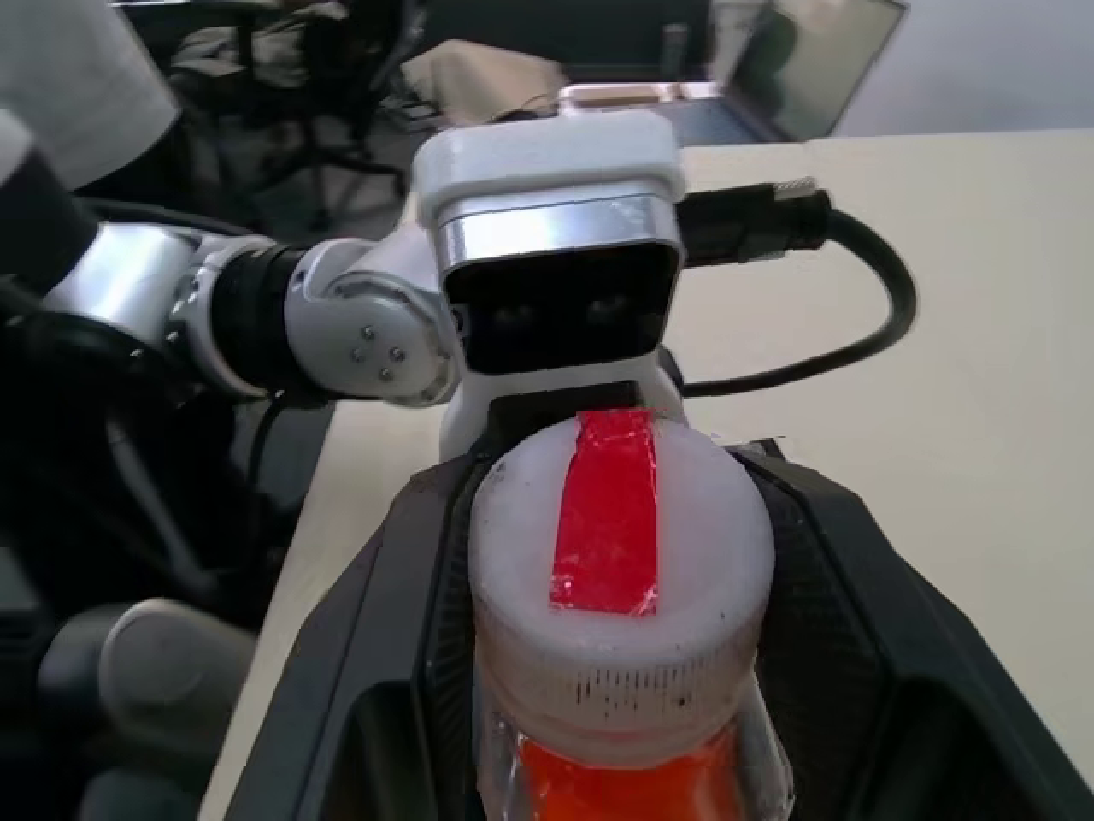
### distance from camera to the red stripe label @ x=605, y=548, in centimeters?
7

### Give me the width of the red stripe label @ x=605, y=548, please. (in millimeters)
11

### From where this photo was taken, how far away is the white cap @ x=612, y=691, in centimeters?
7

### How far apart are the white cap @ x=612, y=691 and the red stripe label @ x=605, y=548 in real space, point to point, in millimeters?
15

